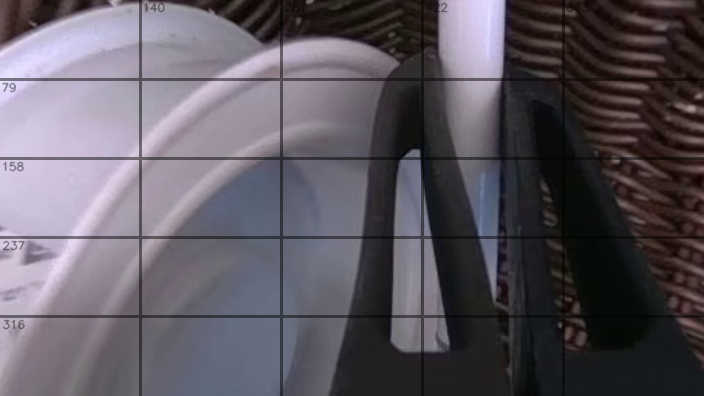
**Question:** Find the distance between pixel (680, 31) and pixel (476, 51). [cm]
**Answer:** 6.0 cm

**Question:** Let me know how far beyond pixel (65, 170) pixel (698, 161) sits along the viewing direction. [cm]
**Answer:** 8.9 cm

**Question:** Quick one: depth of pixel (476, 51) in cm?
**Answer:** 11.6 cm

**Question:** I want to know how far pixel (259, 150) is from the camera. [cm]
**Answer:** 11.0 cm

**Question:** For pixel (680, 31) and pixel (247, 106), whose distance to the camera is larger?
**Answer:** pixel (680, 31)

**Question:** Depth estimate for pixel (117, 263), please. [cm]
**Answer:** 9.8 cm

